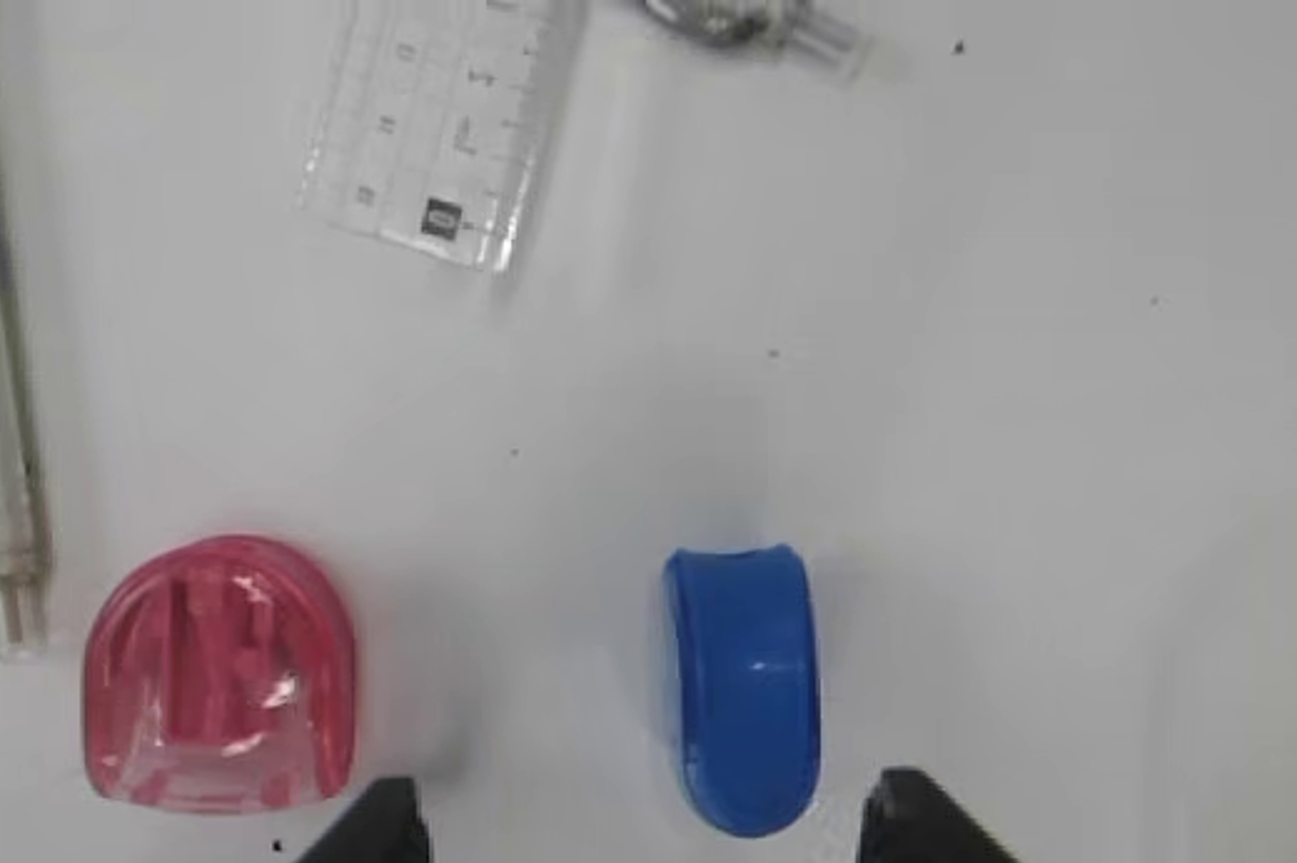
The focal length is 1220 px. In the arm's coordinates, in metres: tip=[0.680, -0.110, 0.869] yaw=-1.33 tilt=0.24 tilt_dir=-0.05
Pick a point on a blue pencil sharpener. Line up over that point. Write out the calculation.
Blue pencil sharpener: at (744, 687)
Spot straight below the gripper: (596, 617)
Error right in the picture ≈ 0.018 m
Error up in the picture ≈ -0.001 m
Picture right, in the arm's axes = (cos(yaw), sin(yaw)) = (cos(-1.33), sin(-1.33)) = (0.238, -0.971)
Picture up, in the arm's axes = (-sin(yaw), cos(yaw)) = (0.971, 0.238)
Move = error right × picture right + error up × picture up = 0.018 × (0.238, -0.971) + (-0.001) × (0.971, 0.238) = (0.003, -0.018) m
New position = tip + move = (0.680, -0.110) + (0.003, -0.018) = (0.683, -0.128) m
Distance to move = √(0.003² + (-0.018)²) = 0.018 m
Lined up already (within 0.02 m)? 0.018 < 0.02, so yes
